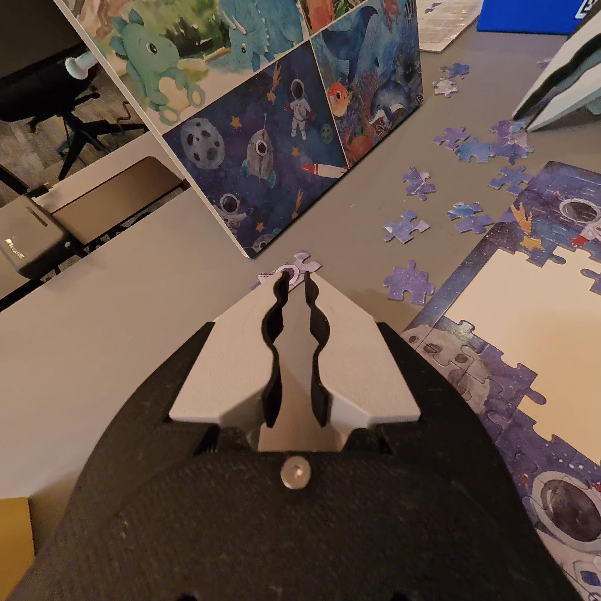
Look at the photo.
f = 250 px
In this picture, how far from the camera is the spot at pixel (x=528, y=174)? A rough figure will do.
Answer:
Roughly 24 centimetres.
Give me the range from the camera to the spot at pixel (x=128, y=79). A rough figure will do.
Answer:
Roughly 15 centimetres.
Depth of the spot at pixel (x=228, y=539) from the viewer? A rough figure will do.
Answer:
Roughly 4 centimetres.
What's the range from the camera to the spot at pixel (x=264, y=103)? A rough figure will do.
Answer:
Roughly 20 centimetres.
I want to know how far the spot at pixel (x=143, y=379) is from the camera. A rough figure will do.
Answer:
Roughly 20 centimetres.
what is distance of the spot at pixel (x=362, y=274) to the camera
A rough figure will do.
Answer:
Roughly 22 centimetres.
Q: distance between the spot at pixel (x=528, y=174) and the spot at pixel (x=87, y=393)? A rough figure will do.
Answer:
Roughly 43 centimetres.
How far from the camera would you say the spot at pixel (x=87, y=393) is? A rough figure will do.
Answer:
Roughly 20 centimetres.
